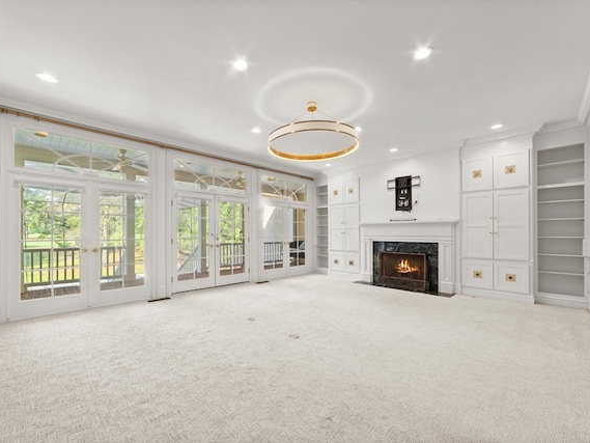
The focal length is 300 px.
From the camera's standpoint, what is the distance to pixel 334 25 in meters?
2.41

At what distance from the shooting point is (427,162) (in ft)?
19.6

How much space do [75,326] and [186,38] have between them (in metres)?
3.45

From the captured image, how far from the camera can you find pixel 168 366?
2.49 m

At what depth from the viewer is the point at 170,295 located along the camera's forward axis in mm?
5133

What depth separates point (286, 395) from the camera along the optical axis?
2067mm

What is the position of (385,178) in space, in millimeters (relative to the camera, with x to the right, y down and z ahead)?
(1975, -936, 6597)

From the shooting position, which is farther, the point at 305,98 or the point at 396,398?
the point at 305,98

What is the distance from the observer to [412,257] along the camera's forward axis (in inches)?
242

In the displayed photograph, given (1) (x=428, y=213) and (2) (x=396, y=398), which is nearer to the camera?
(2) (x=396, y=398)

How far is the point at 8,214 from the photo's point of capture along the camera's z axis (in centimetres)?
364

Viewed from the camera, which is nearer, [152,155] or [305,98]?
[305,98]

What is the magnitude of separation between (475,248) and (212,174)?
16.9 ft

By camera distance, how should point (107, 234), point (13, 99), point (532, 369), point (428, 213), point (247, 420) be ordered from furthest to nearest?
point (428, 213) > point (107, 234) > point (13, 99) > point (532, 369) > point (247, 420)

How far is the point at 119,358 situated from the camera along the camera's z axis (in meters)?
2.63

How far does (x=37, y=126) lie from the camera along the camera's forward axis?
3.88 metres

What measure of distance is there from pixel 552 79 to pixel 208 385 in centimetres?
459

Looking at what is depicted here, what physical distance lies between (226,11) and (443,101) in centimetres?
290

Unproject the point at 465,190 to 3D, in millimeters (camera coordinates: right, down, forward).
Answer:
(3094, -567, 5522)

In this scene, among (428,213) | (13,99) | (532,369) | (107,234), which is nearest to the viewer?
(532,369)

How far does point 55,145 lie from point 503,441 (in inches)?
221

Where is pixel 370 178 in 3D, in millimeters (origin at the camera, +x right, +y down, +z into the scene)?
(1716, -970, 6826)

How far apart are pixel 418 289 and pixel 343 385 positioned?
410 centimetres
